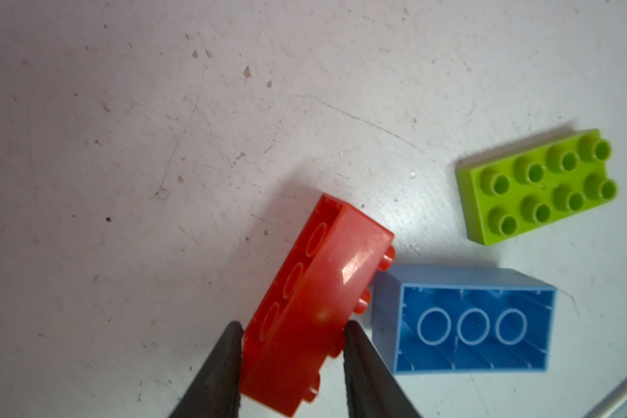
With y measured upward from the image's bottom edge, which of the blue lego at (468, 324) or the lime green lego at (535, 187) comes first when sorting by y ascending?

the blue lego

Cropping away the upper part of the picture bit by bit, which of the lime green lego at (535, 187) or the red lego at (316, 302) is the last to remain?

the red lego

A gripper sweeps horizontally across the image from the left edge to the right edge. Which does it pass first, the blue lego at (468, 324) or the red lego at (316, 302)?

the red lego

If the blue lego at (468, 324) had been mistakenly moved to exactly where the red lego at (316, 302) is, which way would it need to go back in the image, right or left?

right

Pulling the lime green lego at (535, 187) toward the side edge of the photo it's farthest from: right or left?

left

